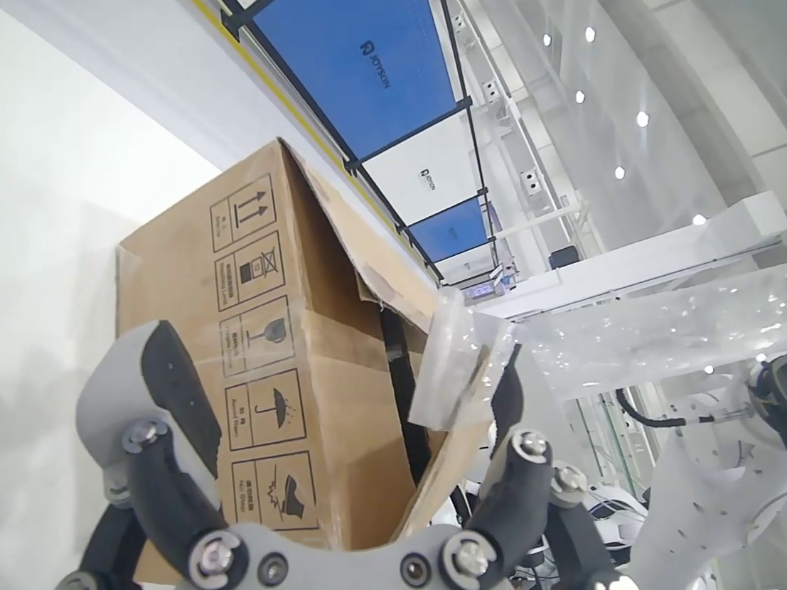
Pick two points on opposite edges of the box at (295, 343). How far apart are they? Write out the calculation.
Real size ≈ 23.2 cm
Opposite edges: (204, 186), (401, 525)
Size in the image = √((401 − 204)² + (525 − 186)²) = 392 px
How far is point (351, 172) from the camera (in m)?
3.25
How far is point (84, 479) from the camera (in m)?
0.20
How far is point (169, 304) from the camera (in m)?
0.21
